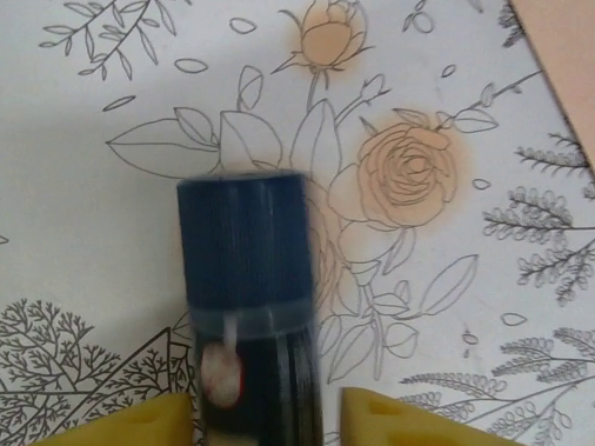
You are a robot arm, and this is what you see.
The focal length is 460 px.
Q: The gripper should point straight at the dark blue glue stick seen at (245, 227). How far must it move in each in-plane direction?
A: Move 0.3 centimetres to the left and 4.1 centimetres up.
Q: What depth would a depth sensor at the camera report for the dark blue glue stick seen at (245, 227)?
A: Its depth is about 7.6 centimetres.
